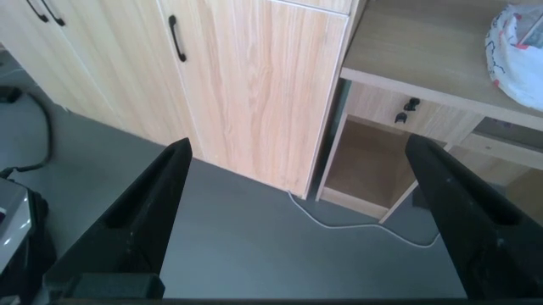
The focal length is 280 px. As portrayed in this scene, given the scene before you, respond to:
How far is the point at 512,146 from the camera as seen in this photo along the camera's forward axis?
23.70 inches

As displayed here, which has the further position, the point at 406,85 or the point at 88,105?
the point at 88,105

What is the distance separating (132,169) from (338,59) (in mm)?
1010

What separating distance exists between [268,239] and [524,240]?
1.02 m

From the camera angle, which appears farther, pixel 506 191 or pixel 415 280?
pixel 506 191

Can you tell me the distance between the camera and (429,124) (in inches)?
24.81

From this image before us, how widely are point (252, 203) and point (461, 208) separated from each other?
106.2 cm

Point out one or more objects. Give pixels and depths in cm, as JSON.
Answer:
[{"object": "cabinet", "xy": [264, 76], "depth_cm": 68.0}, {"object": "grey floor", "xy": [254, 237], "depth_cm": 105.6}]

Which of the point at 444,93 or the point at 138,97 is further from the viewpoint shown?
the point at 138,97

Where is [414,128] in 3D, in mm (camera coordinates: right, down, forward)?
(335, -72, 651)

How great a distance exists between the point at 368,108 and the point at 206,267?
763 mm

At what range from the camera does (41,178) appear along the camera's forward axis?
1199 millimetres

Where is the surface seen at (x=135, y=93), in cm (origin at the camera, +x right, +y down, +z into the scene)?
(-46.2, -22.3, 94.5)

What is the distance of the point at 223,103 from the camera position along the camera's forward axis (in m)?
0.81

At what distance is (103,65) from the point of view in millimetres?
891

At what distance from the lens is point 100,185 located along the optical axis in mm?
1174

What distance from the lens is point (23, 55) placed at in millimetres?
1028

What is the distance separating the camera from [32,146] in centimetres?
129.1
